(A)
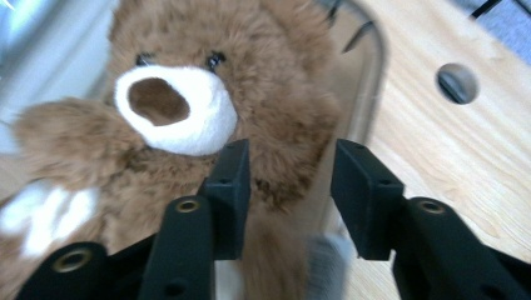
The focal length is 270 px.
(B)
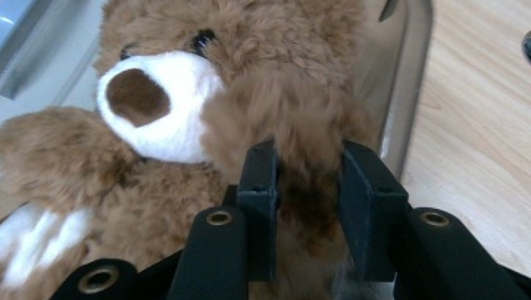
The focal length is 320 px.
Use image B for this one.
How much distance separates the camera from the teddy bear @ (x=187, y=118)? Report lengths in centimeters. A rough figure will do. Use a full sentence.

The estimated depth of the teddy bear @ (x=187, y=118) from the camera is 11 cm.

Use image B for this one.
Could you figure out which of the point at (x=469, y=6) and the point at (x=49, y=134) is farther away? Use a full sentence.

Between the point at (x=469, y=6) and the point at (x=49, y=134), the more distant from the lens is the point at (x=469, y=6).

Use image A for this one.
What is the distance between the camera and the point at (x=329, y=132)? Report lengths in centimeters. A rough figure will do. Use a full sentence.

As far as I can tell, the point at (x=329, y=132) is 15 cm from the camera.

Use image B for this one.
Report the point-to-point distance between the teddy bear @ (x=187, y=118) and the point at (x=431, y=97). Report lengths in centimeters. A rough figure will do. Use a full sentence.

A string stretched from the teddy bear @ (x=187, y=118) to the point at (x=431, y=97) would measure 22 cm.

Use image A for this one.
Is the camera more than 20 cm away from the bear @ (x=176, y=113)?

no

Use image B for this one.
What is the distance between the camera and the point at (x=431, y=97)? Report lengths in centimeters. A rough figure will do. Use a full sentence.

The depth of the point at (x=431, y=97) is 25 cm.

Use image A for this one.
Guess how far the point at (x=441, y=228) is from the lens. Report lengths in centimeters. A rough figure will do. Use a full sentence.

The distance between the lens and the point at (x=441, y=228) is 6 cm.

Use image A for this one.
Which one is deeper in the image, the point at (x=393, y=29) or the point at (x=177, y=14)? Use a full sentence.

Between the point at (x=177, y=14) and the point at (x=393, y=29), the object deeper in the scene is the point at (x=393, y=29).

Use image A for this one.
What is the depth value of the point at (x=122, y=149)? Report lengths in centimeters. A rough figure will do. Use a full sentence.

The estimated depth of the point at (x=122, y=149) from the camera is 13 cm.

